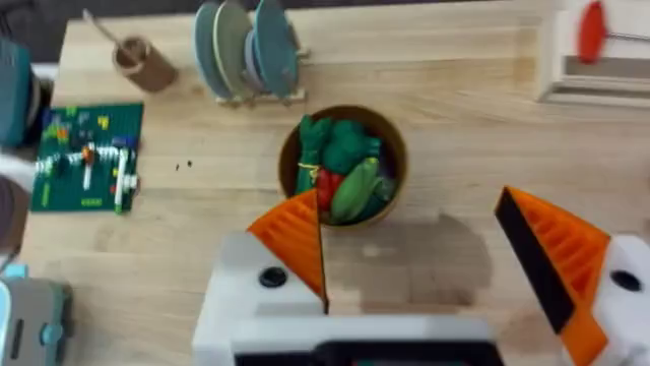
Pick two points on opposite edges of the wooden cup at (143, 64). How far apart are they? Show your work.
True span: about 5.3 cm
Edges: (130, 78), (157, 51)
Apparent span = sqrt((157 - 130)^2 + (78 - 51)^2) = 38 px
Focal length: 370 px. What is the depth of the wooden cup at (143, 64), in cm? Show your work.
Distance from the camera = focal length * true span / apparent span = 370 * 5.3 / 38 = 51.6 cm
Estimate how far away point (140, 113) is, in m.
0.553
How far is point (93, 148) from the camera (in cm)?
54.7
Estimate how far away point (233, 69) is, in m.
0.448
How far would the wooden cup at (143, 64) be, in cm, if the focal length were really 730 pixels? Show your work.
Distance from the camera = focal length * true span / apparent span = 730 * 5.3 / 38 = 101.8 cm
